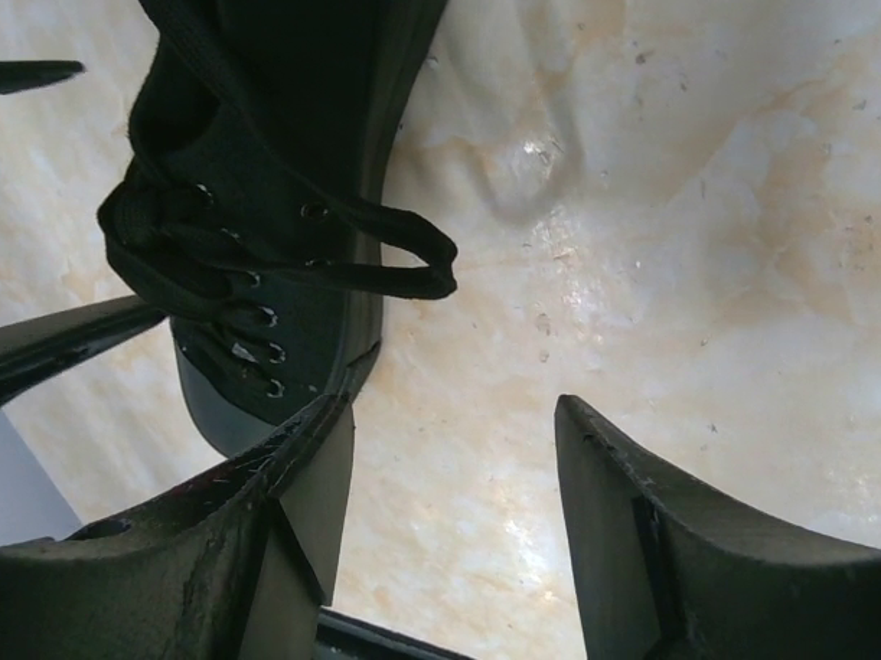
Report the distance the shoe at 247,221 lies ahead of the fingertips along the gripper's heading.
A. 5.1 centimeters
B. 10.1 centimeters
A. 5.1 centimeters
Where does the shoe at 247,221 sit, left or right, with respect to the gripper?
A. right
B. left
B. left
